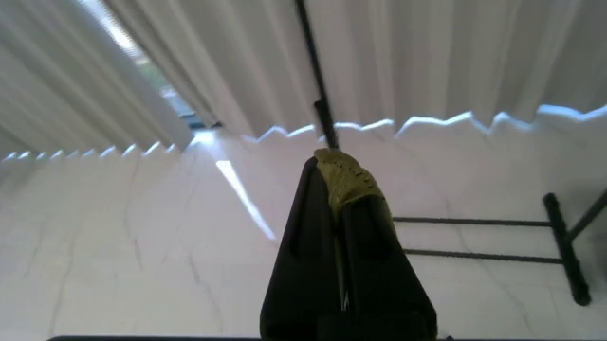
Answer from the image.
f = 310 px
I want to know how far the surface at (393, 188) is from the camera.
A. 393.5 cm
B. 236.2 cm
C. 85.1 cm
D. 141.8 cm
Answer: D
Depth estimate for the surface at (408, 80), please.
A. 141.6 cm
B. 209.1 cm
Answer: A
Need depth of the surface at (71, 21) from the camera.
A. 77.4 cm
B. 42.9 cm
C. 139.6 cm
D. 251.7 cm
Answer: C
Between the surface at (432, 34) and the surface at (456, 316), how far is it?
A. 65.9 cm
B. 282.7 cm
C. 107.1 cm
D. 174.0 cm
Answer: C
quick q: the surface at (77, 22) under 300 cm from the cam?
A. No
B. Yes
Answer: B
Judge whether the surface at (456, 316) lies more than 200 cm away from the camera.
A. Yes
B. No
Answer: B
